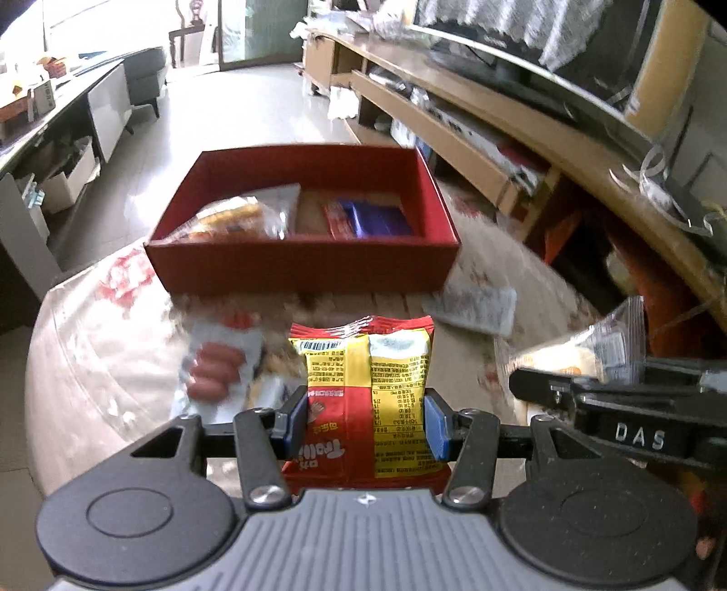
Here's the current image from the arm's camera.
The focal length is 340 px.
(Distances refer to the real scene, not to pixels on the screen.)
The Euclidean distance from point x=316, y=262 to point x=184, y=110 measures 167.7 cm.
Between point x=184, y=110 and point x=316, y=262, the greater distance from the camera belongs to point x=184, y=110.
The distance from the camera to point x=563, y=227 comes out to 45.5 cm.
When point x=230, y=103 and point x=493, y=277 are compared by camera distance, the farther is point x=230, y=103.
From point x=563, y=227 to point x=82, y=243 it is 113.4 cm.
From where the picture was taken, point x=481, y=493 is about 6.0 cm away.
